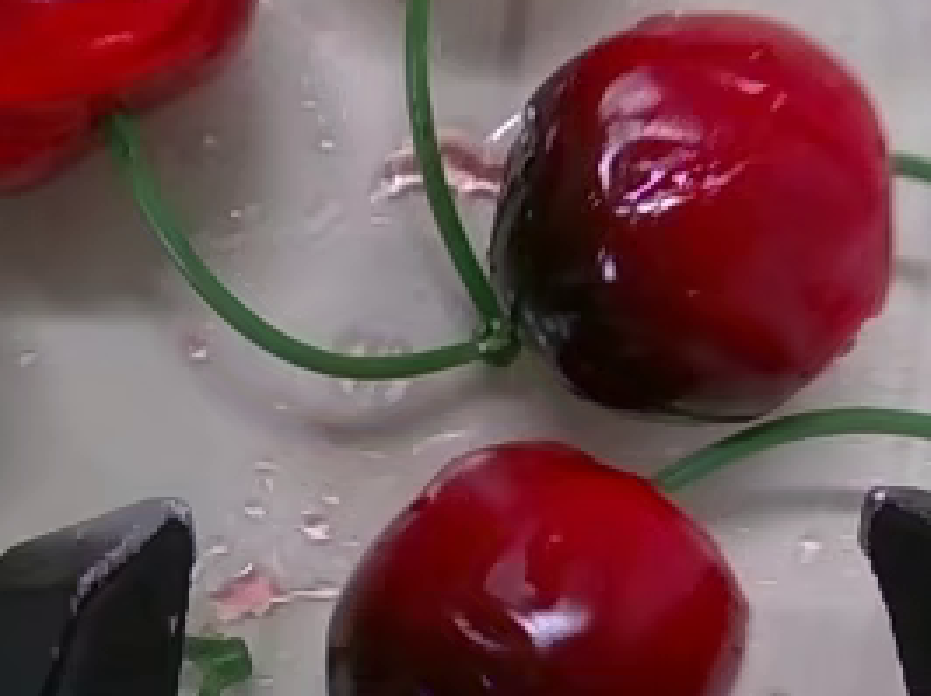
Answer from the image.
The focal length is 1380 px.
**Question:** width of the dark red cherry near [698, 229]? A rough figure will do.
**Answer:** approximately 1 inch

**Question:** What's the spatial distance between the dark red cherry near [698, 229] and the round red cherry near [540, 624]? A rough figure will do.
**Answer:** approximately 1 inch

